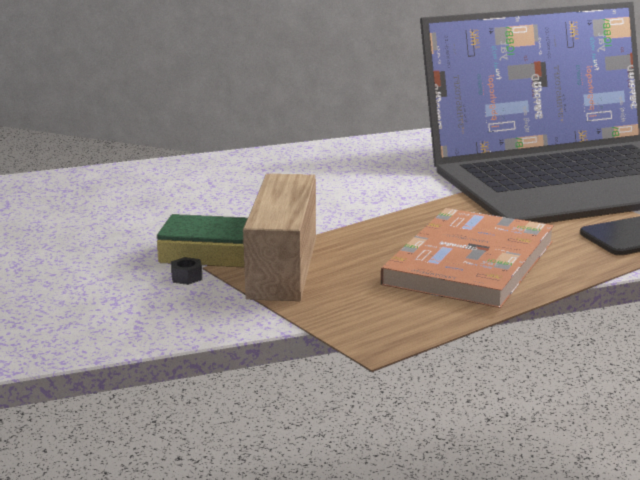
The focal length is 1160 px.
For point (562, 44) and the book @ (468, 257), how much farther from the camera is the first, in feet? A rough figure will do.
1ft

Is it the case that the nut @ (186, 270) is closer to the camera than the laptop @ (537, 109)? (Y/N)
Y

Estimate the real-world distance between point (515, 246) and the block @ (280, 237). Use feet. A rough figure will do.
1ft

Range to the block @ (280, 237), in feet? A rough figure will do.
4ft

